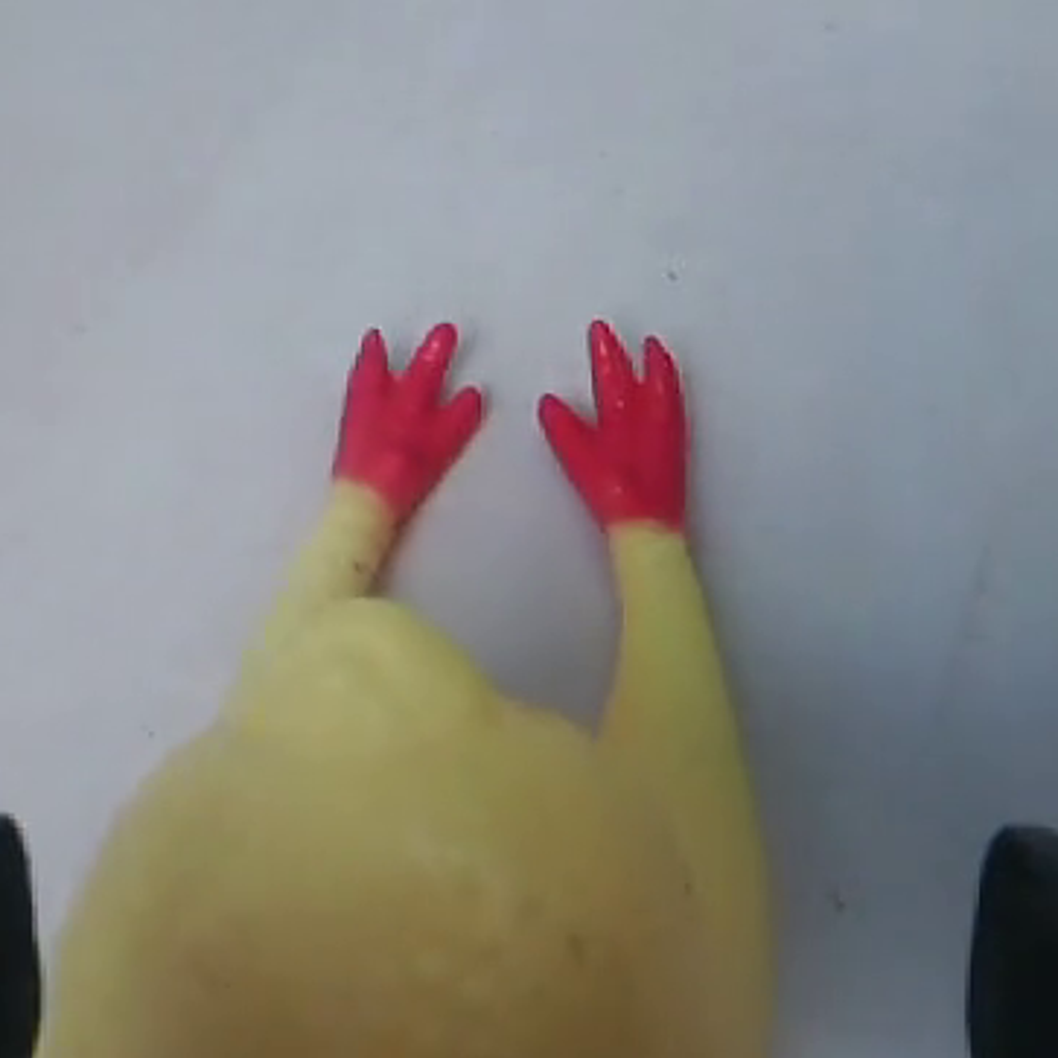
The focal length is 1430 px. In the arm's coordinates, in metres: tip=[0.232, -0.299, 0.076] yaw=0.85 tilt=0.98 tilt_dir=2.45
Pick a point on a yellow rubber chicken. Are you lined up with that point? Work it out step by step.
Yellow rubber chicken: pixel (412, 1012)
Where the gripper would land, going straight down: (521, 1014)
Error right in the picture: about -0.011 m
Error up in the picture: about -0.001 m
Picture right, in the arm's axes = (cos(yaw), sin(yaw)) = (cos(0.85), sin(0.85)) = (0.660, 0.751)
Picture up, in the arm's axes = (-sin(yaw), cos(yaw)) = (-0.751, 0.660)
Move = error right * picture right + error up * picture up = -0.011 * (0.660, 0.751) + (-0.001) * (-0.751, 0.660) = (-0.007, -0.009) m
Goal = tip + move = (0.232, -0.299) + (-0.007, -0.009) = (0.225, -0.308) m
Length of the move = sqrt((-0.007)^2 + (-0.009)^2) = 0.011 m
Lined up (within 0.02 m)? 0.011 < 0.02, so yes
